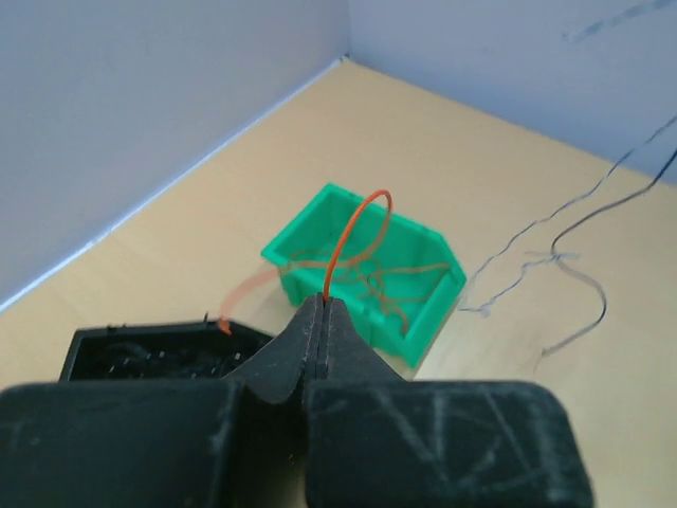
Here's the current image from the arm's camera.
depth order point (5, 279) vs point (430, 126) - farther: Point (430, 126)
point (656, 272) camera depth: 47.5 centimeters
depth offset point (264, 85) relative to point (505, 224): 11.9 centimeters
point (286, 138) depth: 62.8 centimeters
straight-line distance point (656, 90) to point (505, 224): 25.8 centimeters
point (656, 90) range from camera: 52.0 centimeters
